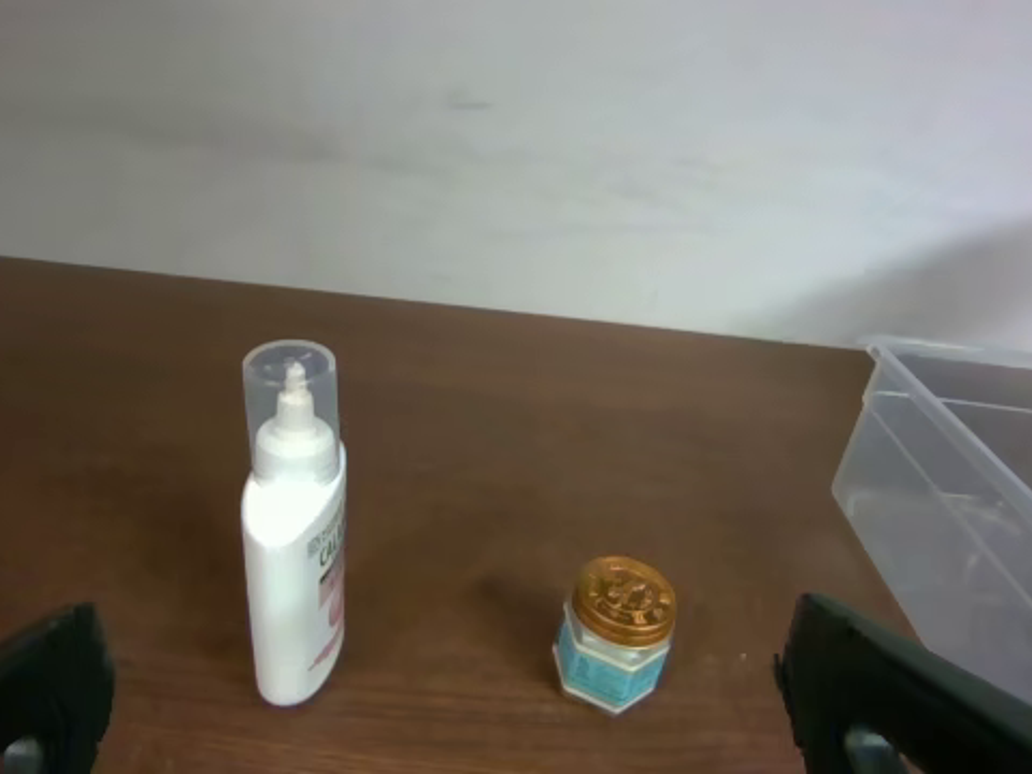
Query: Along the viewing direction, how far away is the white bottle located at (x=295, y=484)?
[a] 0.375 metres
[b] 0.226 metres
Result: b
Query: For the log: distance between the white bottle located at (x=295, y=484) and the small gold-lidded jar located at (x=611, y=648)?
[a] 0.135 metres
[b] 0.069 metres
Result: a
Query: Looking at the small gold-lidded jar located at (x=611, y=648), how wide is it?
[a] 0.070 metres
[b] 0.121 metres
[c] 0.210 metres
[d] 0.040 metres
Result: d
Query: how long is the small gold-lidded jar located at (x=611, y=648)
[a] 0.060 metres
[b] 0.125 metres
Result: a
